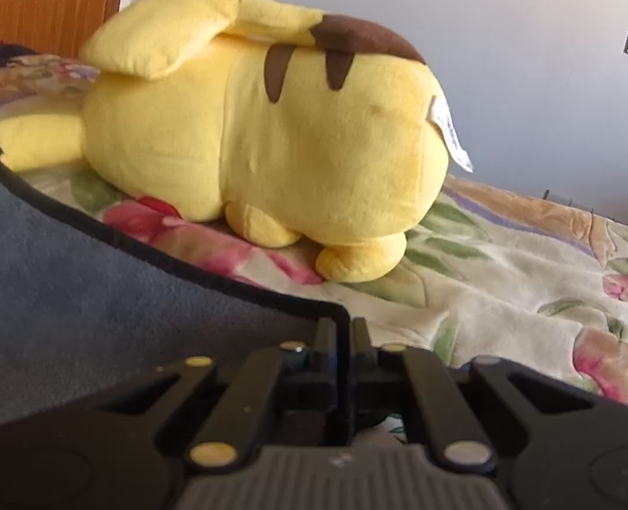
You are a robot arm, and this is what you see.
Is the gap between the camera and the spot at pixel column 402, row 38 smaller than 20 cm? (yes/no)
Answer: No.
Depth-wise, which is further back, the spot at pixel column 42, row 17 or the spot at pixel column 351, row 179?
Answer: Of the spot at pixel column 42, row 17 and the spot at pixel column 351, row 179, the one with the larger depth is the spot at pixel column 42, row 17.
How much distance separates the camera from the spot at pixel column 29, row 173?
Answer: The distance between the camera and the spot at pixel column 29, row 173 comes out to 36.6 cm.
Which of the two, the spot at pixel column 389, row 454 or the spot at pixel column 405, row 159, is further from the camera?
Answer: Seen from the camera, of the spot at pixel column 389, row 454 and the spot at pixel column 405, row 159 the further one is the spot at pixel column 405, row 159.
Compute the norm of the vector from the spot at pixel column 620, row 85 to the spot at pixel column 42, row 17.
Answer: The Euclidean distance from the spot at pixel column 620, row 85 to the spot at pixel column 42, row 17 measures 189.0 cm.
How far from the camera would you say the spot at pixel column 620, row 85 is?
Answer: From the look of it, the spot at pixel column 620, row 85 is 96.4 cm from the camera.
